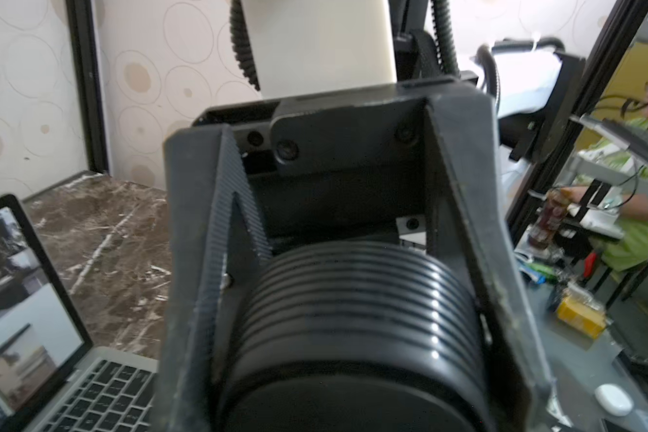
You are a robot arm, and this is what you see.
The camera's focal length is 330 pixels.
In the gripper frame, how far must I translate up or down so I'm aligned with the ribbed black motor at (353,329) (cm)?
Up by 4.8 cm.
